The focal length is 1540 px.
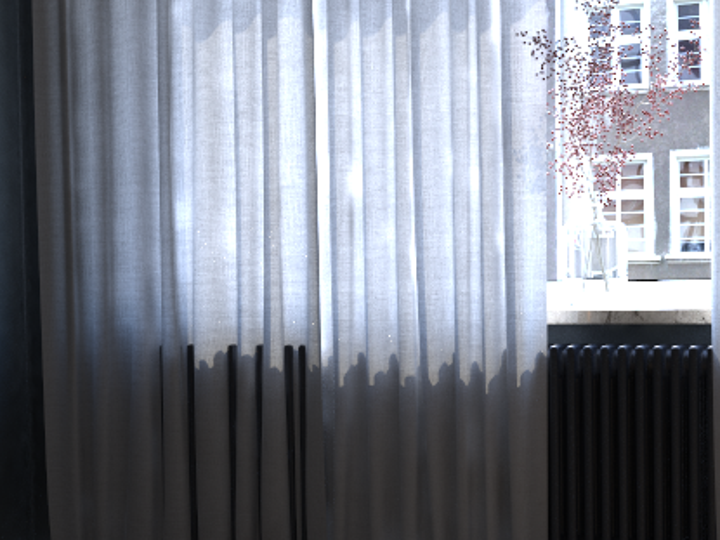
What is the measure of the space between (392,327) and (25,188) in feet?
4.69

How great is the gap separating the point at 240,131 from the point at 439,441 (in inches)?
41.9

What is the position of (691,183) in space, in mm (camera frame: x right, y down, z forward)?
(915, -238, 4267)

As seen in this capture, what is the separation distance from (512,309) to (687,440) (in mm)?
567

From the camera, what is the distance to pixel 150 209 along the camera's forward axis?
4567 mm

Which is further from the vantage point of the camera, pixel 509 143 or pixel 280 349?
pixel 280 349

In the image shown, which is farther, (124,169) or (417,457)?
(124,169)

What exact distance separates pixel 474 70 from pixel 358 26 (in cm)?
37

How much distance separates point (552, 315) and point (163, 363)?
1.16m

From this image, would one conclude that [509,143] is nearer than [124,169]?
Yes

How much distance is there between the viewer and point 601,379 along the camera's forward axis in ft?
13.1

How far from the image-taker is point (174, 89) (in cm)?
455

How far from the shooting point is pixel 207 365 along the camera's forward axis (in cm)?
445

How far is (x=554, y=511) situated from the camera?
405 cm

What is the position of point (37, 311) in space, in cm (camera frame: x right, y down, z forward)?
(-103, 13, 493)

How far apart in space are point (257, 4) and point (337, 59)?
1.19 feet

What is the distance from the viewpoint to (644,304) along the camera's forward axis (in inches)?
169

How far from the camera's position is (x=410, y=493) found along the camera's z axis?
4149 millimetres

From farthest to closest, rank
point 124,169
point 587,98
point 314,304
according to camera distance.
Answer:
point 124,169, point 314,304, point 587,98

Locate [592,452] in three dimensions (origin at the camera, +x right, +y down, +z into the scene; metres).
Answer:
(0.61, 0.48, 4.01)

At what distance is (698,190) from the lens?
14.0ft

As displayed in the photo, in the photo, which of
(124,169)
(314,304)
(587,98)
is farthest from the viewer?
(124,169)

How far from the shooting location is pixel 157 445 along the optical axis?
4.57m
